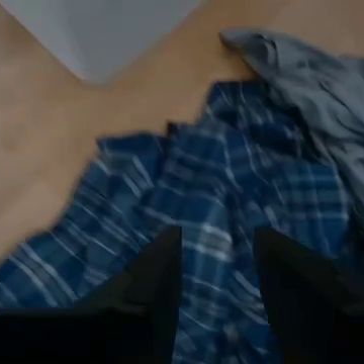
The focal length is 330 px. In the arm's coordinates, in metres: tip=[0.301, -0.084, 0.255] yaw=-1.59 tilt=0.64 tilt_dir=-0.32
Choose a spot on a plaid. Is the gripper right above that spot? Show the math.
Plaid: pixel (207, 202)
Where the gripper would land: (149, 261)
Gap right in the picture: about 0.039 m
Gap up in the picture: about 0.047 m
Picture right, in the arm's axes = (cos(yaw), sin(yaw)) = (cos(-1.59), sin(-1.59)) = (-0.019, -1.000)
Picture up, in the arm's axes = (-sin(yaw), cos(yaw)) = (1.000, -0.019)
Move = gap right * picture right + gap up * picture up = 0.039 * (-0.019, -1.000) + 0.047 * (1.000, -0.019) = (0.046, -0.040) m
Goal = tip + move = (0.301, -0.084) + (0.046, -0.040) = (0.347, -0.124) m
Length of the move = sqrt(0.046^2 + (-0.040)^2) = 0.061 m
Lined up (within 0.02 m)? 0.061 >= 0.02, so no
